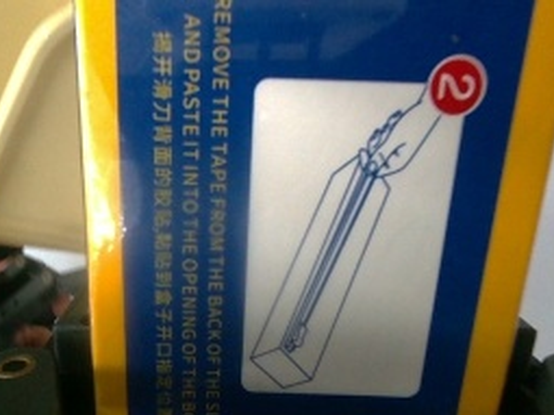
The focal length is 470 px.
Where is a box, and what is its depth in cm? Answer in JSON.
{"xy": [320, 133], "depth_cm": 6.3}
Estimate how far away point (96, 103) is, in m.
0.063
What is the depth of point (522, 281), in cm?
6.7
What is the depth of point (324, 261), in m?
0.067
